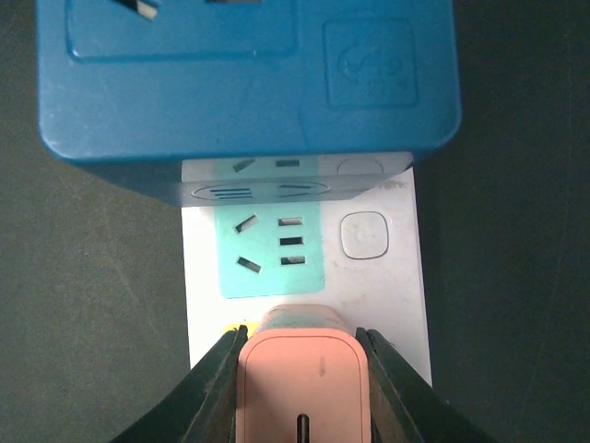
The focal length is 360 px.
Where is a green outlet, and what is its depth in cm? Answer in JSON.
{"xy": [274, 244], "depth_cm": 11.7}
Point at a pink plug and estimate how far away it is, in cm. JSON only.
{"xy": [304, 389], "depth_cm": 7.3}
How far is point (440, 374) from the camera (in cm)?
14.3
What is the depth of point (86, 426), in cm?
14.1
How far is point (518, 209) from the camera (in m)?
0.15
